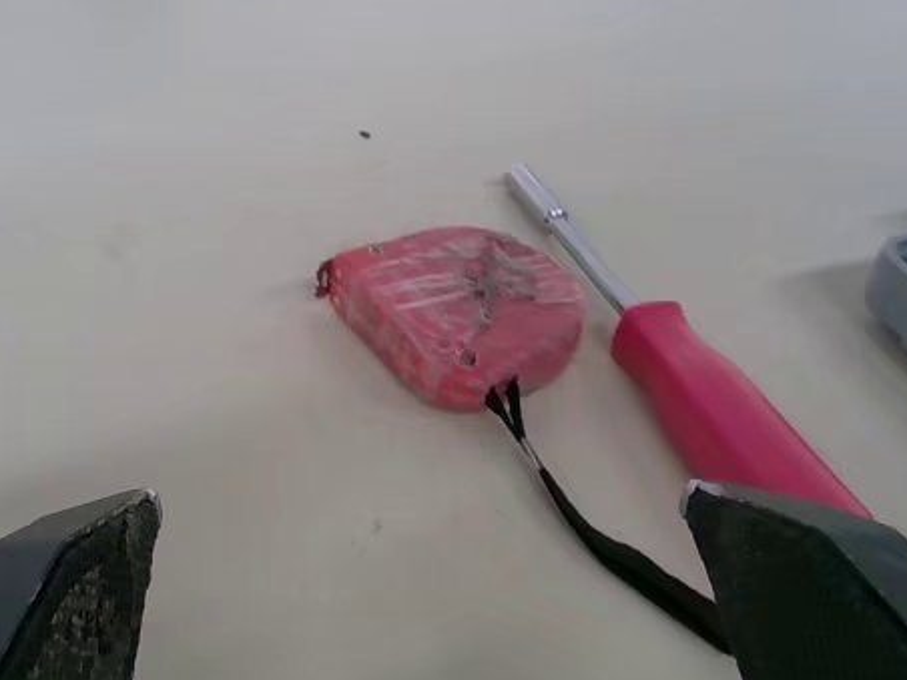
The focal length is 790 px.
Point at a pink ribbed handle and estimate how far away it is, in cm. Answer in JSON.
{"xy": [727, 430], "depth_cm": 16.6}
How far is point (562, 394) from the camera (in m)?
0.191
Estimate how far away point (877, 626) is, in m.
0.067
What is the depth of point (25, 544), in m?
0.076
